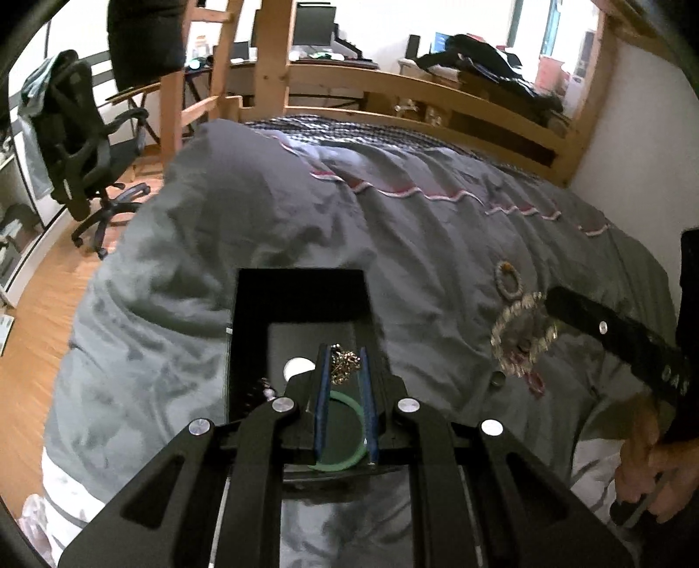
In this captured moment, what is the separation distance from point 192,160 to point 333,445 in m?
0.294

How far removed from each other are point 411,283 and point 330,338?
4.59 inches

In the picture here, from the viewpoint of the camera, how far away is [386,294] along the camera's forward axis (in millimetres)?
294

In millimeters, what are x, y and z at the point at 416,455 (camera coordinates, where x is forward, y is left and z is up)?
(62, -19, -45)

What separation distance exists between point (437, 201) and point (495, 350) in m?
0.258

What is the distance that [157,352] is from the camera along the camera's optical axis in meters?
0.192

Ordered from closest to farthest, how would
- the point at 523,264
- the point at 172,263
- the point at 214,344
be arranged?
the point at 172,263 < the point at 214,344 < the point at 523,264

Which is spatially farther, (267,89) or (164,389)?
(267,89)

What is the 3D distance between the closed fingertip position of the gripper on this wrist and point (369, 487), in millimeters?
142

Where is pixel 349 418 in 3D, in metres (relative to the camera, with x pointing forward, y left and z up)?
(0.220, -0.002, -0.113)

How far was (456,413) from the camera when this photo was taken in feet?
0.738

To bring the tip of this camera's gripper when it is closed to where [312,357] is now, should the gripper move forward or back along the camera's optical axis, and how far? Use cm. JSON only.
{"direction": "forward", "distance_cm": 12.2}

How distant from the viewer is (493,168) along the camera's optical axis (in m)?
0.558

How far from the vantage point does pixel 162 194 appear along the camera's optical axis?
19.5 cm

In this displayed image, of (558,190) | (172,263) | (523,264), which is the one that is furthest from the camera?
(558,190)

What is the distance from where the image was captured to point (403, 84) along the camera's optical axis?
0.593 m

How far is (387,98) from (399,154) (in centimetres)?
136.4

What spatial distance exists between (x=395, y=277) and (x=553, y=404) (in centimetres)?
26.1

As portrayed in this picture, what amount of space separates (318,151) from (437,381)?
0.450 metres

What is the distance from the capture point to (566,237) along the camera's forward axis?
1.367ft

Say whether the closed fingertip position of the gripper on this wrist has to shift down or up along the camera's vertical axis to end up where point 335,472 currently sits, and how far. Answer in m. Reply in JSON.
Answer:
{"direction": "down", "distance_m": 0.117}

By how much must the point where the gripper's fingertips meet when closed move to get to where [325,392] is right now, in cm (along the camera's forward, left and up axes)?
(-4.0, 0.7, -0.1)

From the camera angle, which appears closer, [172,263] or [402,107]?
[172,263]

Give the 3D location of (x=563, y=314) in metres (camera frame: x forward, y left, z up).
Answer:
(0.112, -0.118, -0.013)

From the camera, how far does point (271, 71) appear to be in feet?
1.807

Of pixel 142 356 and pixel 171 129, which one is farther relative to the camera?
pixel 171 129

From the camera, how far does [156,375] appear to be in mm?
179
